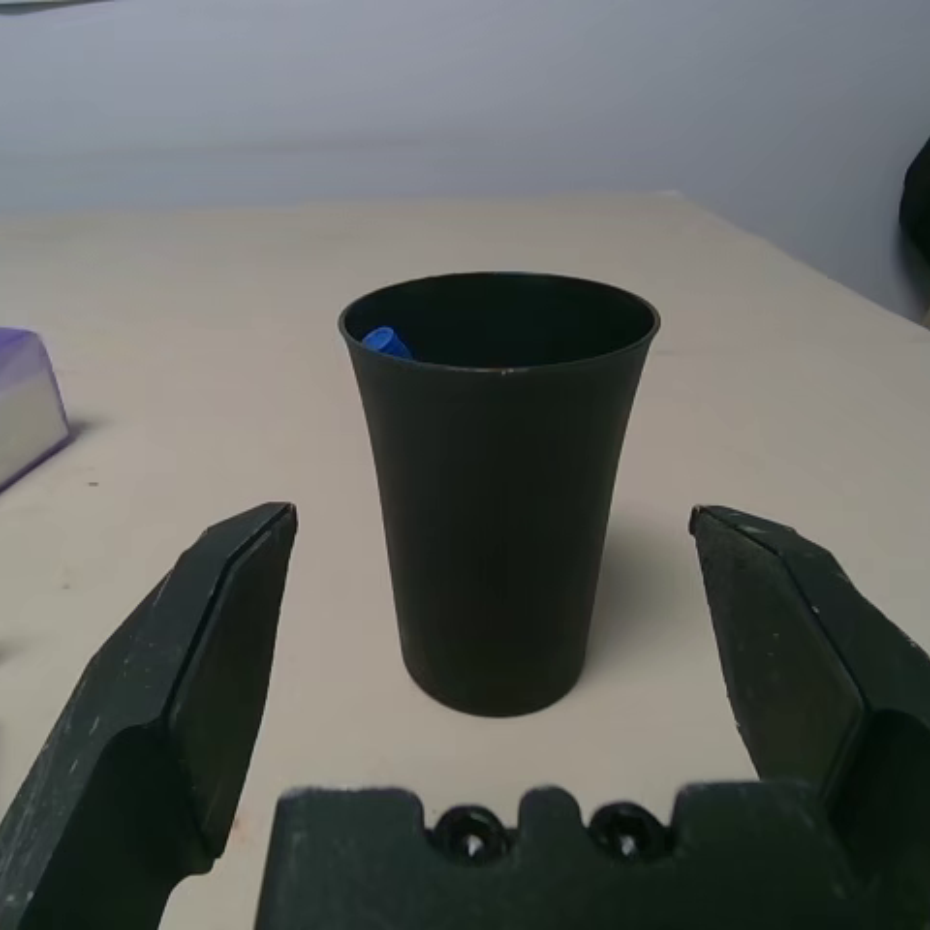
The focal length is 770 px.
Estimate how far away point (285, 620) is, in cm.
27.1
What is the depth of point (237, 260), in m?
0.764
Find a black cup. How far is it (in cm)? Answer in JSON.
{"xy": [498, 425], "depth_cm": 17.5}
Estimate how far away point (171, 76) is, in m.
1.241
